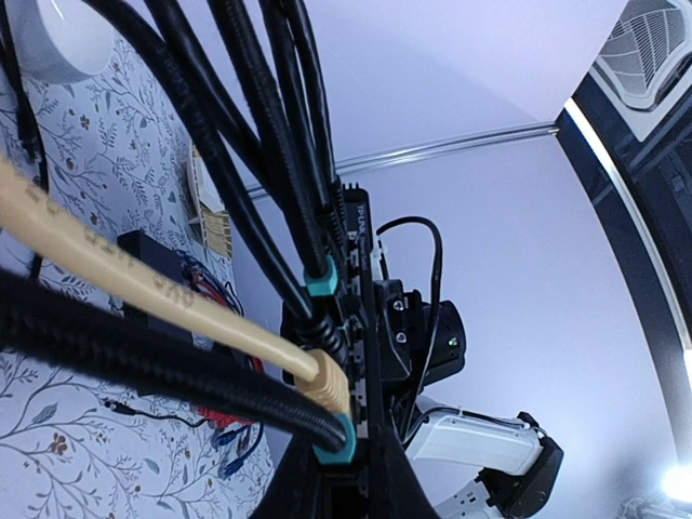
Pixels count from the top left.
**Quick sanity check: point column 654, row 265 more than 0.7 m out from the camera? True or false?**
true

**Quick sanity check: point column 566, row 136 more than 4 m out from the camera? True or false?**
false

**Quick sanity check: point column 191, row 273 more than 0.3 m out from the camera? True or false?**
true

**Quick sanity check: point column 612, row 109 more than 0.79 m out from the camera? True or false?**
true

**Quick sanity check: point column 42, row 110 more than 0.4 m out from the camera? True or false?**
false

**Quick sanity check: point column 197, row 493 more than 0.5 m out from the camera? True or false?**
false

